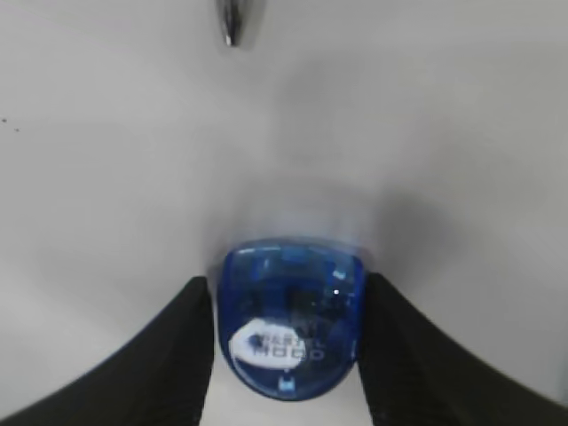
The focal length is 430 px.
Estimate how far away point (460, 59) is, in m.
0.100
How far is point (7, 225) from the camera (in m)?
0.130
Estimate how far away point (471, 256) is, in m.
0.117
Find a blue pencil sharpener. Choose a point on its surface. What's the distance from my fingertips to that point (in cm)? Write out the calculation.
Where the fingertips would meet: pixel (281, 287), depth ≈ 12.1 cm
Blue pencil sharpener: pixel (288, 320), depth ≈ 10.5 cm
Forward = object depth - fingertip depth = 10.5 - 12.1 = -1.6 cm
Right of the fingertips ≈ 0.2 cm
Down from the fingertips ≈ 0.5 cm
Straight-line distance = √(forward² + right² + down²) = √((-1.6)² + 0.2² + 0.5²) = 1.7 cm
